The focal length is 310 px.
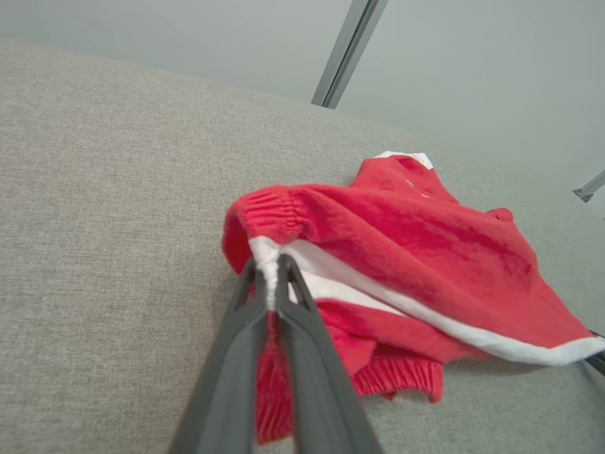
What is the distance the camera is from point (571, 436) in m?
0.199

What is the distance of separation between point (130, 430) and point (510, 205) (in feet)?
1.436

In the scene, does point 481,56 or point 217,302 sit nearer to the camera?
point 217,302

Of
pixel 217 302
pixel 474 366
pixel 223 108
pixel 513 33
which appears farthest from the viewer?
pixel 513 33

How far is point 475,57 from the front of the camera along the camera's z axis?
706mm

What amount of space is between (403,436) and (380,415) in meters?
0.016

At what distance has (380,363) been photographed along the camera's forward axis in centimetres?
14.0

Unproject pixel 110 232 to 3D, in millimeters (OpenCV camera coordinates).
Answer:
(-105, 3, 162)

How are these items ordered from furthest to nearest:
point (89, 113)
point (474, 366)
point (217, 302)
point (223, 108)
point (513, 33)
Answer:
point (513, 33), point (223, 108), point (89, 113), point (474, 366), point (217, 302)

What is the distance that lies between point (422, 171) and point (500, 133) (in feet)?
2.435

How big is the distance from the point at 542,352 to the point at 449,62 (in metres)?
0.694

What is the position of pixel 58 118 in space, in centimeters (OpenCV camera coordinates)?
(-17.4, -7.8, 20.8)

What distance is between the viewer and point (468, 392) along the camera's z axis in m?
0.186

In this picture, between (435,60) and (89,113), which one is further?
(435,60)

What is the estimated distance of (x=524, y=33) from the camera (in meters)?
0.680

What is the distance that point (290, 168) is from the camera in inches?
10.32

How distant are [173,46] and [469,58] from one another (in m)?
0.618

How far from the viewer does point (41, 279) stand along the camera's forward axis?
5.25 inches

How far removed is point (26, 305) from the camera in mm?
124

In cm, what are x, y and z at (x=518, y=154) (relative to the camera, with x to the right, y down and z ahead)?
(62.3, -21.0, 93.6)

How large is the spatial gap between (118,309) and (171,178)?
9.8 centimetres

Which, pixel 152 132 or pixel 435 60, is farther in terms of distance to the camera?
pixel 435 60

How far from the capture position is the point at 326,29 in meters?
0.603
